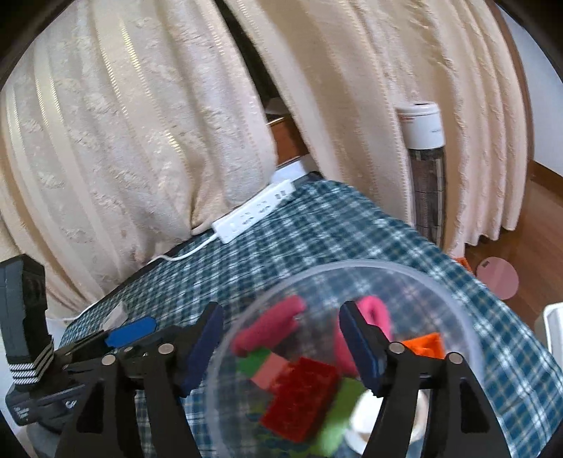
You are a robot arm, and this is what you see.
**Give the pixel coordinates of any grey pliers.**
Grey pliers not found

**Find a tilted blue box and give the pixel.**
Tilted blue box not found

